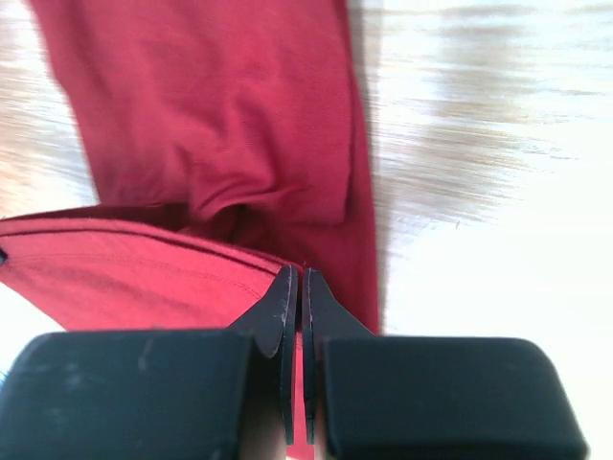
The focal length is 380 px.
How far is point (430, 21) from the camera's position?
0.145 meters

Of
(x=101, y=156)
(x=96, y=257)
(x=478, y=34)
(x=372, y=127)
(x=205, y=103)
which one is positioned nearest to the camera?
(x=478, y=34)

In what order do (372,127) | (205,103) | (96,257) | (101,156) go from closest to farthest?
(372,127)
(205,103)
(96,257)
(101,156)

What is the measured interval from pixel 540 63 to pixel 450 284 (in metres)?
0.099

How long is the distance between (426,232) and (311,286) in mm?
81

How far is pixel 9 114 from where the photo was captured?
320mm

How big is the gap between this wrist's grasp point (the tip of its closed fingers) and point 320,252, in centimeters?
5.1

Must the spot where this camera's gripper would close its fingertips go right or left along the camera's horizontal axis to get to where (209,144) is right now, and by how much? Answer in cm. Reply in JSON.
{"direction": "left", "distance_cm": 4.9}

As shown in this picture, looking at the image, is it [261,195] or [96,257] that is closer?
[261,195]

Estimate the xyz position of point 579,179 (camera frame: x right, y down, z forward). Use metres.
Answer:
(0.103, -0.019, 0.140)

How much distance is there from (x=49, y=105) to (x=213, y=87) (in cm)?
18.0

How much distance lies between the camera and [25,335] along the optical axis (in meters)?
0.515

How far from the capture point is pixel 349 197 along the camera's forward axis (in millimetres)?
187

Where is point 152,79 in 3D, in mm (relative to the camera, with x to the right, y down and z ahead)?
(-83, -80, 199)

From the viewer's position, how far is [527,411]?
3.1 centimetres

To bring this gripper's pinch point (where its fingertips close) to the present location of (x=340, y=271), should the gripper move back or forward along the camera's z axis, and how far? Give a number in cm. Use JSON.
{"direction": "forward", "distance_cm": 4.9}

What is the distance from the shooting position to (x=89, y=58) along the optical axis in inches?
8.97

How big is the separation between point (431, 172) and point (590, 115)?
0.194 feet

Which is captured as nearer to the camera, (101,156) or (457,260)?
(457,260)

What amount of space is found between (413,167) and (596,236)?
0.248 ft

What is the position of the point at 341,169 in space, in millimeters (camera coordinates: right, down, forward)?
(16, -29, 180)

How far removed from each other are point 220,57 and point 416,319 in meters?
0.168

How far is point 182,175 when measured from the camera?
22.2 centimetres

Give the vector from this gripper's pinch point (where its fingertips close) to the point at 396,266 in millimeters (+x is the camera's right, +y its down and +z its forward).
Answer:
(48, 1, 43)

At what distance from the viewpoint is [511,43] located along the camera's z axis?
13.5cm

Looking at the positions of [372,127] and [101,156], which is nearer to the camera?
[372,127]

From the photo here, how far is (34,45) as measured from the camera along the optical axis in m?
0.268
